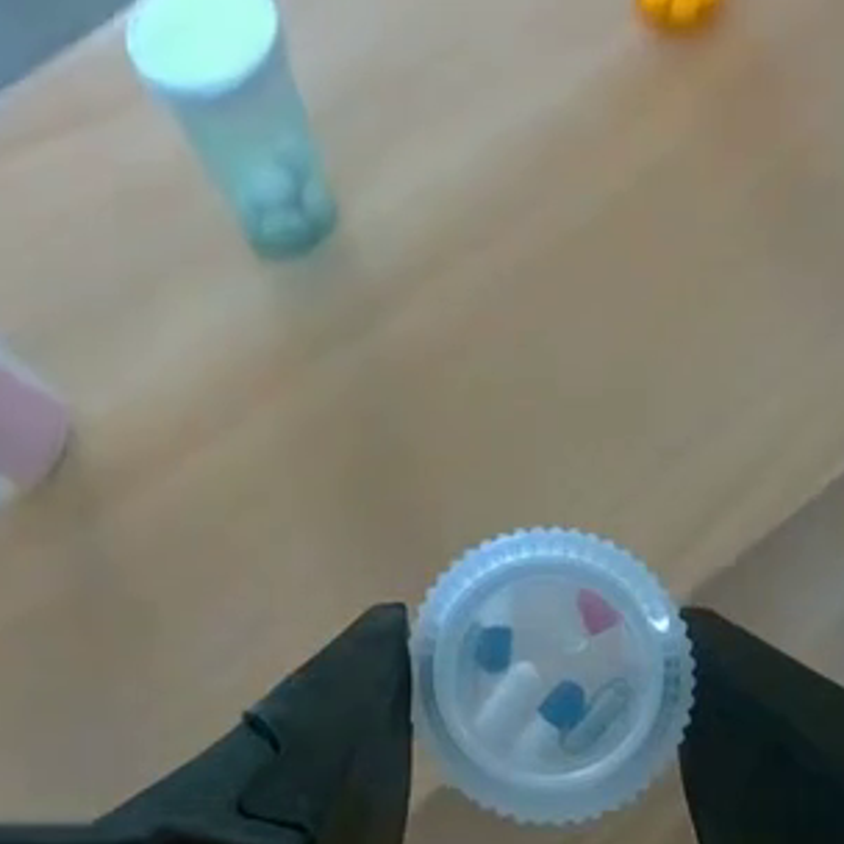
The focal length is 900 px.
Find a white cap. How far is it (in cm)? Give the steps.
Pixel: (201, 34)
Opposite edges: (126, 44), (273, 44)
Size in pixels = 273 - 126 = 147 px
Real size ≈ 2.5 cm
Distance = focal length * real size / size in pixels = 900 * 2.5 / 147 = 15.3 cm
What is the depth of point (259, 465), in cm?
19.0
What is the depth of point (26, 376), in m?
0.184
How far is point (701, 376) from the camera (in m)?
0.190
